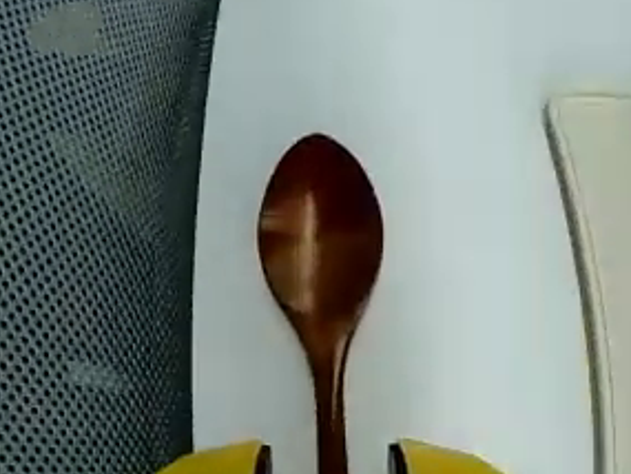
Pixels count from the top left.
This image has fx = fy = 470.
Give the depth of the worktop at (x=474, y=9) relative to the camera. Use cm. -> In this image, the depth of the worktop at (x=474, y=9) is roughly 18.9 cm.
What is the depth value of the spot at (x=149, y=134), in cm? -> From the lens, the spot at (x=149, y=134) is about 18.6 cm away.
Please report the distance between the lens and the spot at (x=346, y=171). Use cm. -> From the lens, the spot at (x=346, y=171) is about 14.7 cm away.
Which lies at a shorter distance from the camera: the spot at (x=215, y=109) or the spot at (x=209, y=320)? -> Measured from the camera, the closer of the spot at (x=215, y=109) and the spot at (x=209, y=320) is the spot at (x=209, y=320).
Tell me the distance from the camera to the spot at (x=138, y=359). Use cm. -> From where the picture was taken, the spot at (x=138, y=359) is about 16.1 cm away.
